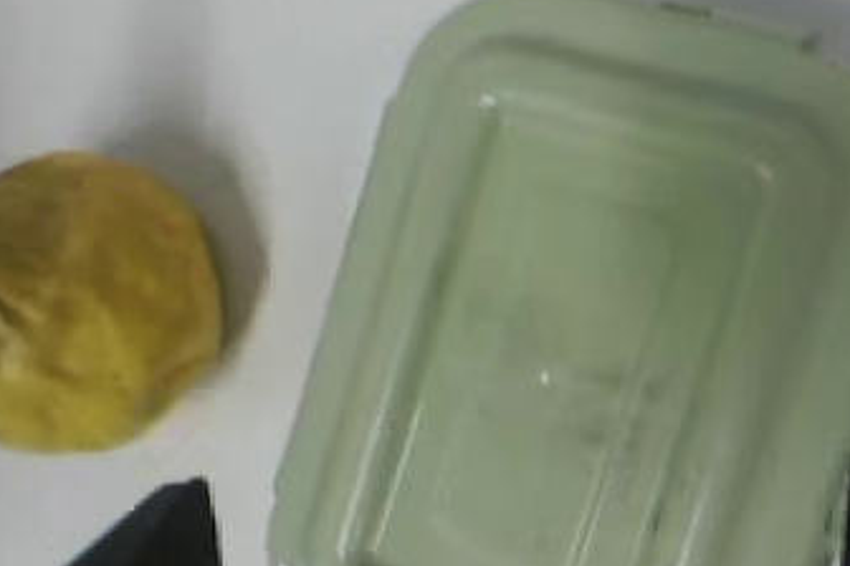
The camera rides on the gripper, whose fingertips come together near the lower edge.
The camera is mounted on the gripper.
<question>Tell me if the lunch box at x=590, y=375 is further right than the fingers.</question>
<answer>yes</answer>
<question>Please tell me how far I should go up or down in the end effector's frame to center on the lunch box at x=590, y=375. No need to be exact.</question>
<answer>down by 3 centimetres</answer>
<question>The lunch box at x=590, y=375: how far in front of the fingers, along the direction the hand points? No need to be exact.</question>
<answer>9 centimetres</answer>
